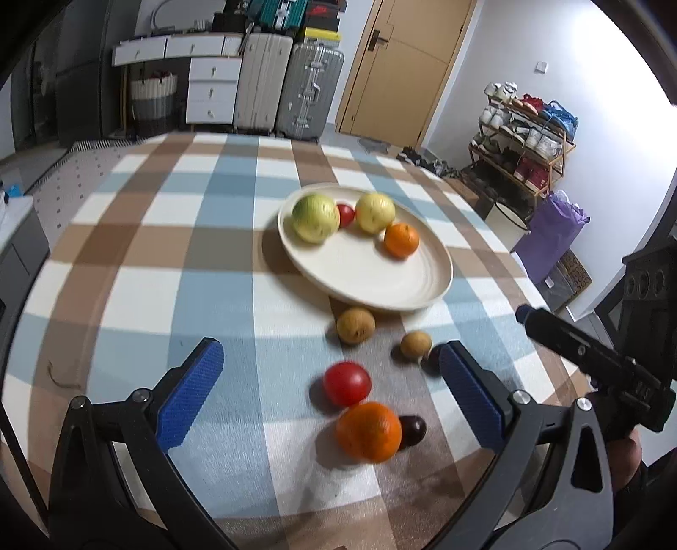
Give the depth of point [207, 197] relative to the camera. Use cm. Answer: 28.8 cm
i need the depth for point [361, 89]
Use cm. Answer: 194.1 cm
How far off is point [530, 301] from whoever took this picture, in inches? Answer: 12.8 in
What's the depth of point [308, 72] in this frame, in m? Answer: 1.351 m
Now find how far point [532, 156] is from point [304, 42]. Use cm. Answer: 161.2 cm
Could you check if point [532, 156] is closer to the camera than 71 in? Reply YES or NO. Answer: YES
